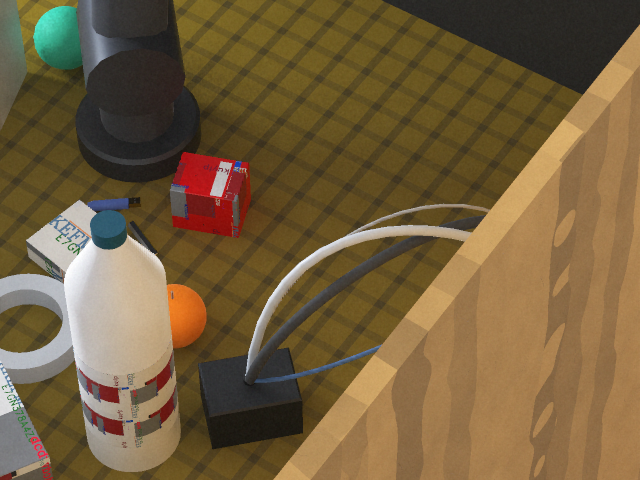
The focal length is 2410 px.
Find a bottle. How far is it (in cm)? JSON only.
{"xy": [123, 348], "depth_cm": 208.4}
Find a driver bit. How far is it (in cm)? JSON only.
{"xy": [142, 237], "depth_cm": 239.8}
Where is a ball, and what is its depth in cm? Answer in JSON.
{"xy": [59, 38], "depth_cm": 250.1}
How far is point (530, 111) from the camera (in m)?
2.508
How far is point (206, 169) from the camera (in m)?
2.386
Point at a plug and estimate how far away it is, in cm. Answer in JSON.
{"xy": [115, 204], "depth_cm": 242.3}
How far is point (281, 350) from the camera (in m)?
2.249
